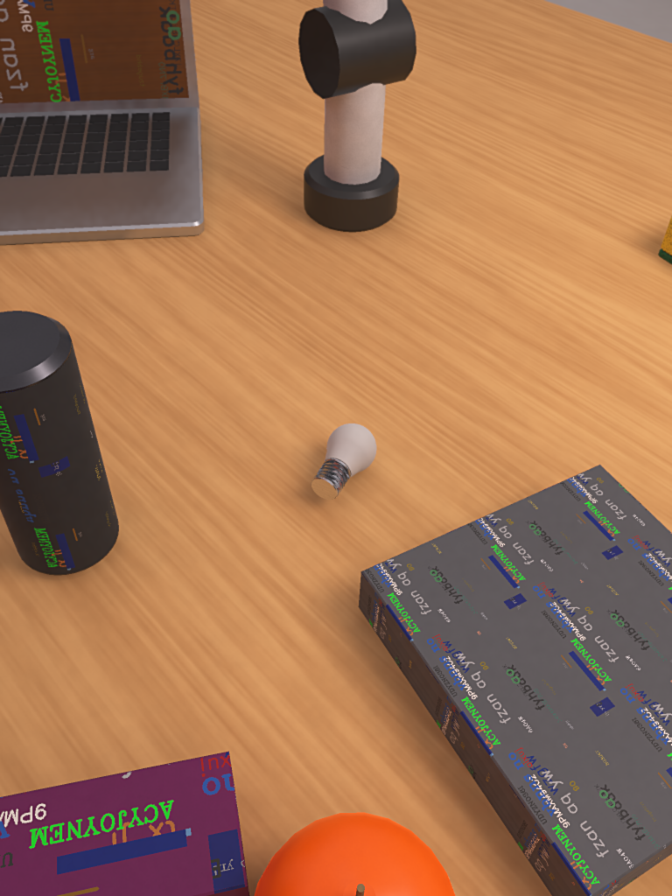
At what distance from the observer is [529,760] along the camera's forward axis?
0.336m

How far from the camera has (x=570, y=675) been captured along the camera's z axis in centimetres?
36.3

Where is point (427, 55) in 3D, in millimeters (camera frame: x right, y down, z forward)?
(102, -436, 927)

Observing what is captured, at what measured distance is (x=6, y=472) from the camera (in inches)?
14.65

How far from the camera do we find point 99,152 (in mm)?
724

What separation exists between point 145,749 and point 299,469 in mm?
181

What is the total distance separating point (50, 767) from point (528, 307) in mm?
430

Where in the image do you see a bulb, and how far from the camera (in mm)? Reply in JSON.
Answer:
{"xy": [344, 458], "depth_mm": 463}

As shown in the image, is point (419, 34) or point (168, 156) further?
point (419, 34)

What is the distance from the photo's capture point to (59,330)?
0.360 metres

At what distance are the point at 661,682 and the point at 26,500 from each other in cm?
29.5

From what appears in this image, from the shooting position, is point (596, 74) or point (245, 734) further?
point (596, 74)

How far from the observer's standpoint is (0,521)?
17.93 inches

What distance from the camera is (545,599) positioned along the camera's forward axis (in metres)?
0.390

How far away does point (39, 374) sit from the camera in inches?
13.48

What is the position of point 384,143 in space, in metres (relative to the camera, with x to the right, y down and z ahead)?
(0.045, -0.283, 0.776)

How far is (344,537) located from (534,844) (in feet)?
0.592

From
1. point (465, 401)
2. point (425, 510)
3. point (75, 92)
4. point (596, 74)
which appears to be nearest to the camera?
point (425, 510)
